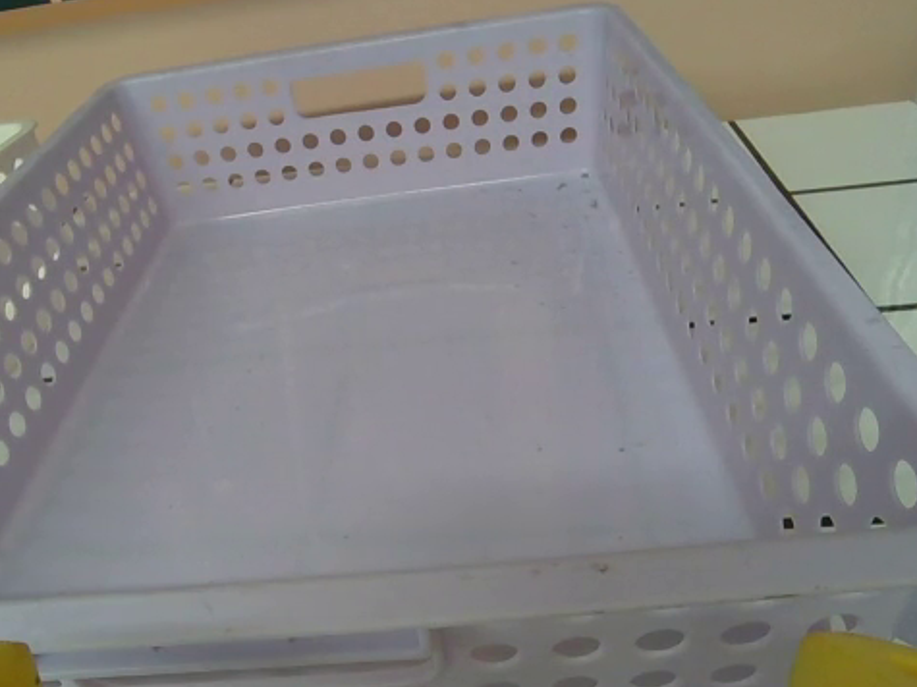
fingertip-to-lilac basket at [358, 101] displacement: left by 2.3 centimeters, up by 3.5 centimeters and forward by 34.6 centimeters
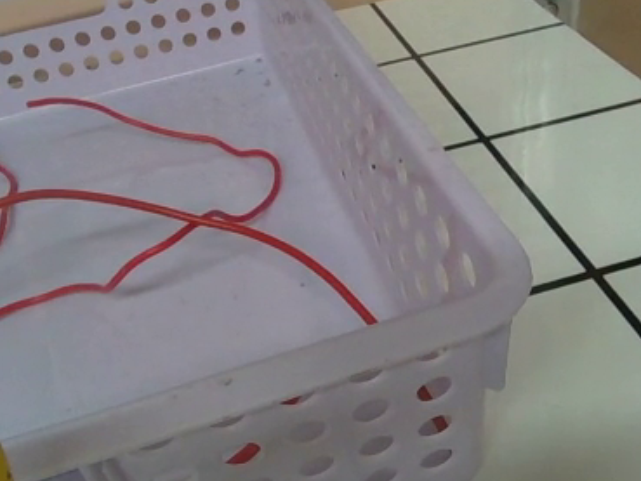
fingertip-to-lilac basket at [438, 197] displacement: right by 2.4 centimeters, up by 0.1 centimeters and forward by 8.8 centimeters
